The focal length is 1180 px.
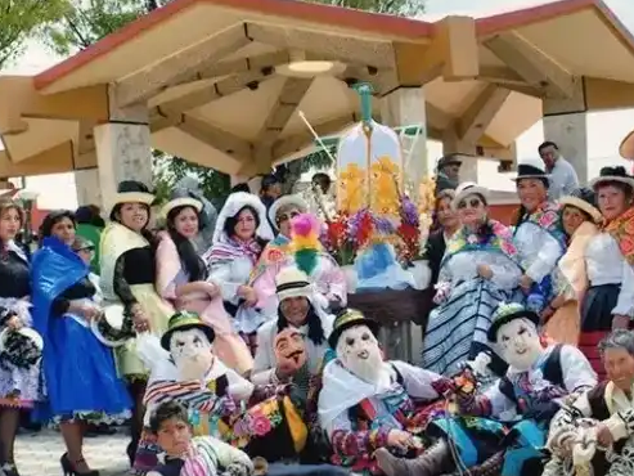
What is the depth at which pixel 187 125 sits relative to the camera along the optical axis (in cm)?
1683

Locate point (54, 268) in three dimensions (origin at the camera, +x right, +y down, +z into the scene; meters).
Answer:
(-1.65, 0.19, 7.38)

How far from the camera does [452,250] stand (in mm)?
7937

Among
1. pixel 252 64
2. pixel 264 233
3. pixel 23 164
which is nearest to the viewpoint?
pixel 264 233

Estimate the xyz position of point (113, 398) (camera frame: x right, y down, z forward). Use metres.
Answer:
(-1.26, 0.99, 7.26)

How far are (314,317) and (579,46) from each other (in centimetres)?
678

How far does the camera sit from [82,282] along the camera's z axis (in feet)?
24.4

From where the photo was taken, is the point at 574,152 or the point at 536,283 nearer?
the point at 536,283

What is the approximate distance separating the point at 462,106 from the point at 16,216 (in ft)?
33.9

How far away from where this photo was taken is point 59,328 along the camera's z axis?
7280 millimetres

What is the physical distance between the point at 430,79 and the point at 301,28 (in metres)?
1.33

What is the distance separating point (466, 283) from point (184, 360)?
2241 mm

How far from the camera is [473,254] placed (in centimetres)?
776

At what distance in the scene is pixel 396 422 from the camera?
6.39m

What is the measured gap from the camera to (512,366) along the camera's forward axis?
6.22m

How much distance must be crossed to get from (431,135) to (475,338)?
9.88 m

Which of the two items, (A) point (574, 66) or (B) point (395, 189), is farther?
(A) point (574, 66)

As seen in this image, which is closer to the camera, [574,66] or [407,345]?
[407,345]

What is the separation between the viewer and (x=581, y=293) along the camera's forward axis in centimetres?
713

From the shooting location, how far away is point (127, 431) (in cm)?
993

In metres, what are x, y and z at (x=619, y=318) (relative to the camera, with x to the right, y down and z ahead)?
(1.70, 0.45, 6.65)

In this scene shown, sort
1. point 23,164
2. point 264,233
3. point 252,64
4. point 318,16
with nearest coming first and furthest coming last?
1. point 264,233
2. point 318,16
3. point 252,64
4. point 23,164

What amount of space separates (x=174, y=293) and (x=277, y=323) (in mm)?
940
